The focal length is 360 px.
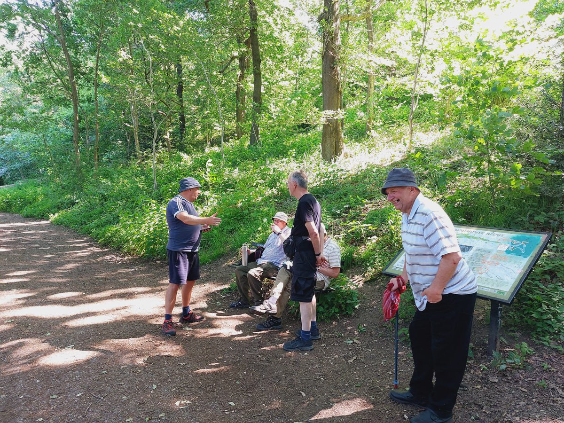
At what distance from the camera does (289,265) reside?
15.9ft

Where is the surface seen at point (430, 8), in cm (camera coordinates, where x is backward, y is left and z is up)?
(-858, -356, 487)

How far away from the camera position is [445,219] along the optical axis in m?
2.49

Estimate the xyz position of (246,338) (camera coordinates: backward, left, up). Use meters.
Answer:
(-4.49, 0.44, -1.59)

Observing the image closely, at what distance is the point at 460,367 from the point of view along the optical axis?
2615 mm

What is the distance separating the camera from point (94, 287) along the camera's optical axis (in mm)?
6668

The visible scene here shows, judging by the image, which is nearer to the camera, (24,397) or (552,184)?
(24,397)

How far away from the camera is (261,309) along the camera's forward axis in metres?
4.95

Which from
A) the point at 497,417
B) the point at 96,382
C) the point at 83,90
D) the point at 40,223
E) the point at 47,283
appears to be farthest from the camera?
the point at 83,90

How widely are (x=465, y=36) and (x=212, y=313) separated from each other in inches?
335

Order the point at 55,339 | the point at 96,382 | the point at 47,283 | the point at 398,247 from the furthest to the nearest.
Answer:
the point at 47,283 → the point at 398,247 → the point at 55,339 → the point at 96,382

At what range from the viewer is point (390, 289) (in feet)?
10.4

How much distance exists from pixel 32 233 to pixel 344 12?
45.6 ft

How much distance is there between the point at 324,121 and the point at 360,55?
233cm

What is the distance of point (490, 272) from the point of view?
10.8 feet

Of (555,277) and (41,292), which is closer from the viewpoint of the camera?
(555,277)

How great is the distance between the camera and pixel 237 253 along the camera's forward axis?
775 centimetres

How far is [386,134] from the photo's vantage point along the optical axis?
38.9 ft

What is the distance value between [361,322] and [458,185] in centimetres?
298

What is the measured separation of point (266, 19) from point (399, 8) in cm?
626

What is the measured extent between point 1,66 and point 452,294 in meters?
23.4

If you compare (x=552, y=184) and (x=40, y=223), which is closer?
(x=552, y=184)

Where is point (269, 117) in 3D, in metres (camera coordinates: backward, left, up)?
(-14.88, 0.54, 3.93)
